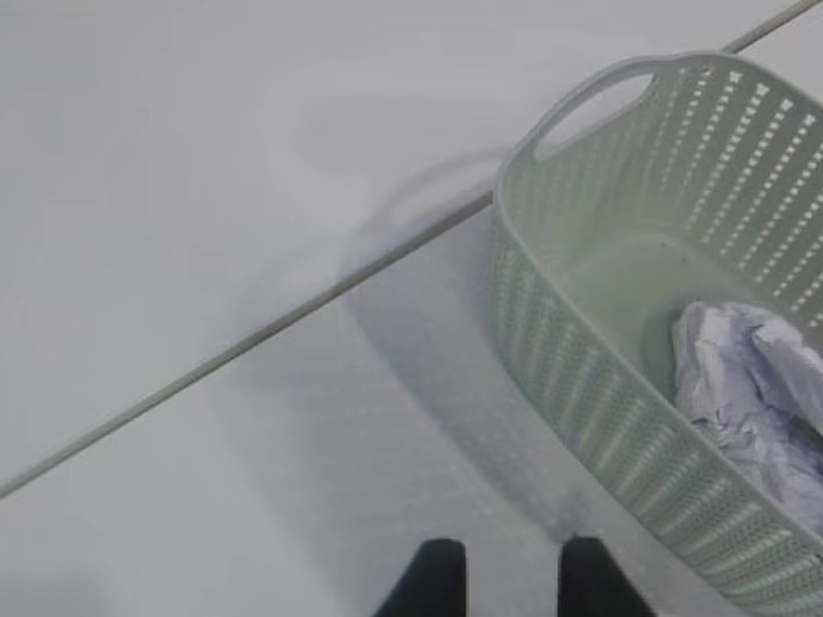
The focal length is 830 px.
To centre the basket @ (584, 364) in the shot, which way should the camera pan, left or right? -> right
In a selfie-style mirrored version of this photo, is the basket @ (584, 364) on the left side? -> yes
